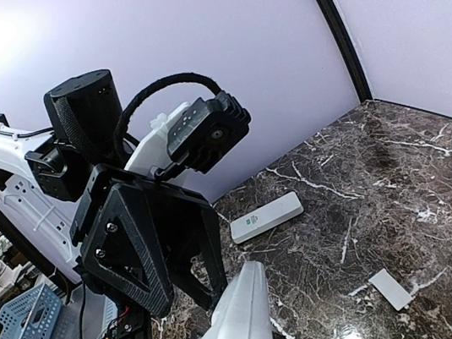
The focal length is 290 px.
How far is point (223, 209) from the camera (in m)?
0.646
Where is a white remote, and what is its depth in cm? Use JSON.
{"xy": [261, 220], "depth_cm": 51.5}
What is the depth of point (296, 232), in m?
0.468
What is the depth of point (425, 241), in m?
0.315
